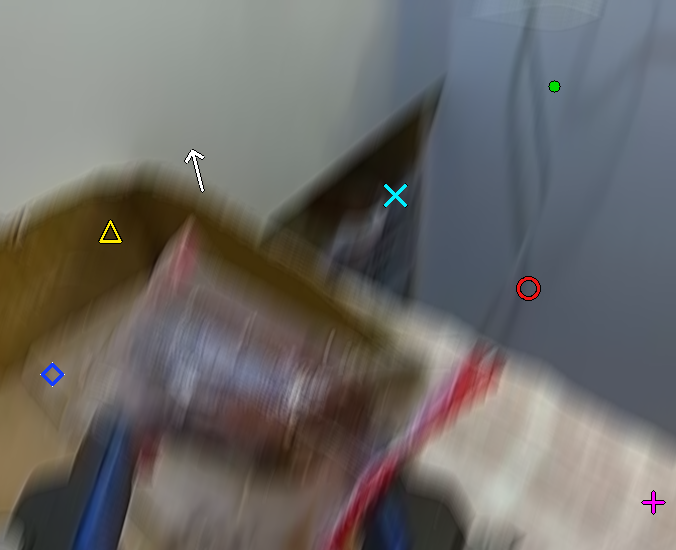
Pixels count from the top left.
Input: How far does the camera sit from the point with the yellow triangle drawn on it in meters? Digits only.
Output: 0.26
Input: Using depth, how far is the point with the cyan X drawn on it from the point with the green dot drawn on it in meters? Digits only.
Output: 0.24
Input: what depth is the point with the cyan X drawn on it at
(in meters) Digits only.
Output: 0.73
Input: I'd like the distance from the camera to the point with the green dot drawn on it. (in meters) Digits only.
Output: 0.58
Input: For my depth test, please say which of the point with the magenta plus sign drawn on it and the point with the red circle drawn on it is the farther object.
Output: point with the red circle drawn on it
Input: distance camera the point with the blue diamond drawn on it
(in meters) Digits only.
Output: 0.24
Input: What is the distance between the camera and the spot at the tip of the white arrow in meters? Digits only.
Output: 0.41
